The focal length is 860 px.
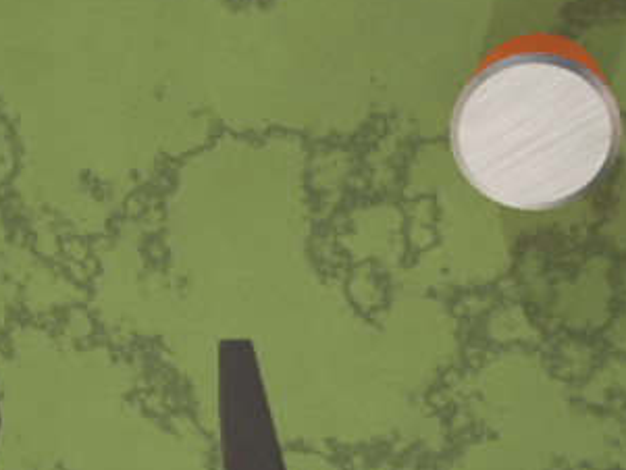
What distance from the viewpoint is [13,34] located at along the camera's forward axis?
0.545 metres

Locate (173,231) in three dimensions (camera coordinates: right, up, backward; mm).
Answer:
(-91, 2, -557)

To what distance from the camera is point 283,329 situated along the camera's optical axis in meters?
0.557

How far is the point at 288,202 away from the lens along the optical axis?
531 mm

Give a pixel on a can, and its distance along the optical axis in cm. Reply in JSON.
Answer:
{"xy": [535, 123], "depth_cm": 36.4}

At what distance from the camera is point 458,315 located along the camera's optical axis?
52.5cm

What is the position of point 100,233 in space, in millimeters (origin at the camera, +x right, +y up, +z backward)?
(-144, 0, -571)

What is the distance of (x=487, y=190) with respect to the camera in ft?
1.238

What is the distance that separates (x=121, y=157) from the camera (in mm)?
551

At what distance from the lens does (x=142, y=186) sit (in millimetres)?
553

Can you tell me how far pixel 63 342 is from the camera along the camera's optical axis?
0.604 meters
